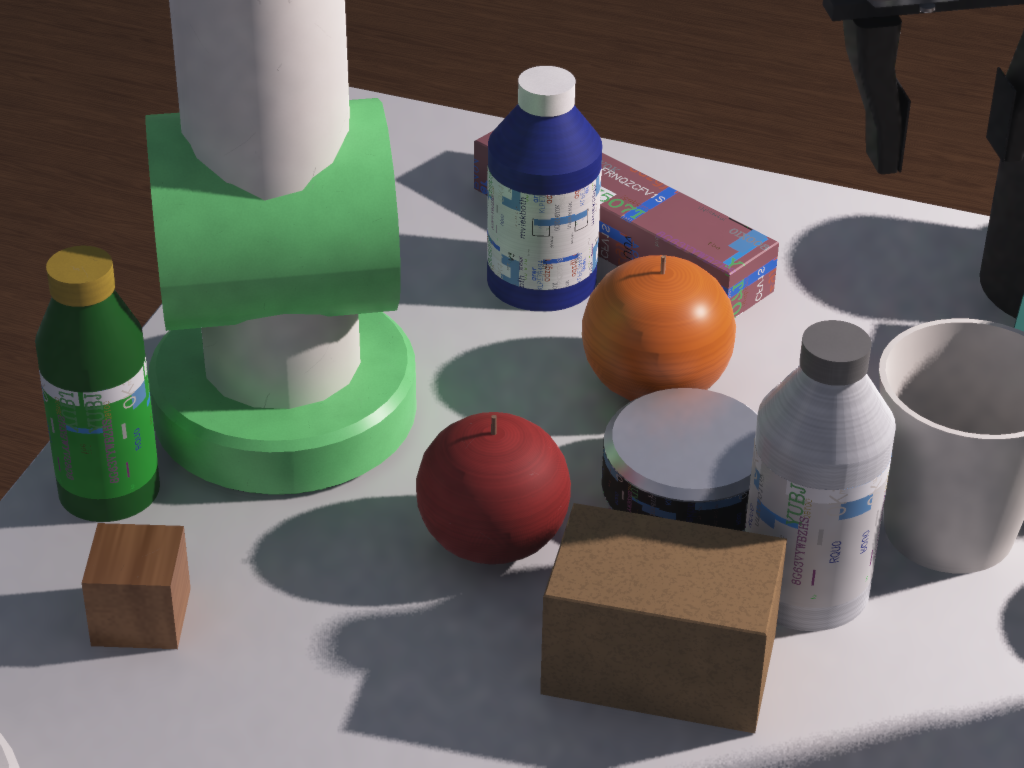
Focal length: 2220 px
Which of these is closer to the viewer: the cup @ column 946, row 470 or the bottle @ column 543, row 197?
Closer: the cup
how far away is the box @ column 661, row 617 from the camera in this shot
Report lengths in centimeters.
Roughly 95.0 cm from the viewpoint.
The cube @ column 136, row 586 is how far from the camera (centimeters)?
It's 99.3 cm away.
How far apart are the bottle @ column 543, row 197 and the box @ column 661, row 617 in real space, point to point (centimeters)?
About 30.4 cm, straight-line.
